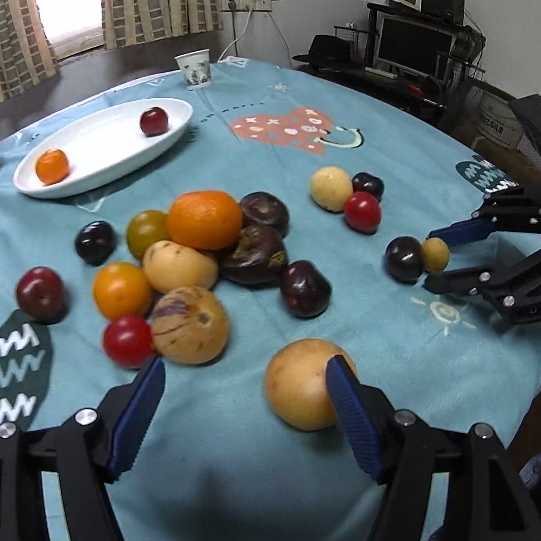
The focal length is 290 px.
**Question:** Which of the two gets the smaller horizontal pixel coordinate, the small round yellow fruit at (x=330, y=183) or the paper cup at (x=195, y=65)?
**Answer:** the paper cup

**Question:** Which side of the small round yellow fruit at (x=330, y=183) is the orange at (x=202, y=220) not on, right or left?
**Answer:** right

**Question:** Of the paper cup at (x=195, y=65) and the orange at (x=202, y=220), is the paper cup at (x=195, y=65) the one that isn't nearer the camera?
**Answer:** yes

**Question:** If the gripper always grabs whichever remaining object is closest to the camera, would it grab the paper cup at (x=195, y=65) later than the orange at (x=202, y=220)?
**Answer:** yes

